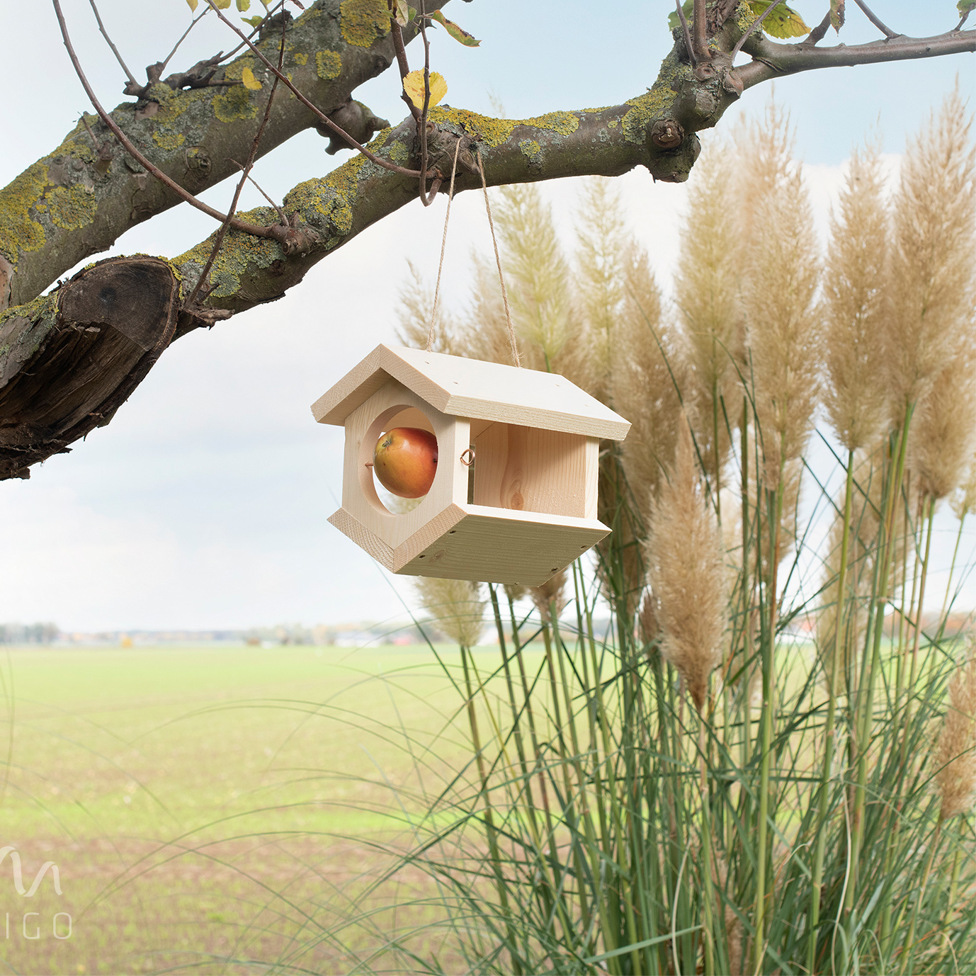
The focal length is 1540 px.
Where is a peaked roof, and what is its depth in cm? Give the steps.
Pixel: (472, 392)
Edge pixels: (336, 382), (628, 423)
Span in pixels = √((628 − 336)² + (423 − 382)²) = 295 px
Actual span ≈ 25.7 cm
Distance = focal length × actual span / span in pixels = 1540 × 25.7 / 295 = 134.2 cm
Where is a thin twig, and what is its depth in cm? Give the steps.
Pixel: (243, 174)
Edge pixels: (191, 303), (286, 29)
Span in pixels = √((286 − 191)² + (303 − 29)²) = 290 px
Actual span ≈ 22.4 cm
Distance = focal length × actual span / span in pixels = 1540 × 22.4 / 290 = 119.0 cm
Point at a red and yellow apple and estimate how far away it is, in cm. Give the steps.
Pixel: (406, 462)
Edge pixels: (404, 426), (406, 499)
Span in pixels = √((406 − 404)² + (499 − 426)²) = 73 px
Actual span ≈ 6.5 cm
Distance = focal length × actual span / span in pixels = 1540 × 6.5 / 73 = 137.1 cm
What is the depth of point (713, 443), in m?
1.898
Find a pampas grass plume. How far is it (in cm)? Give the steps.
Pixel: (781, 301)
Edge pixels: (775, 110), (781, 481)
Span in pixels = √((781 − 775)² + (481 − 110)²) = 371 px
Actual span ≈ 43.5 cm
Distance = focal length × actual span / span in pixels = 1540 × 43.5 / 371 = 180.6 cm
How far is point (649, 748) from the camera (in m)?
1.801
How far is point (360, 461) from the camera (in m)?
1.414
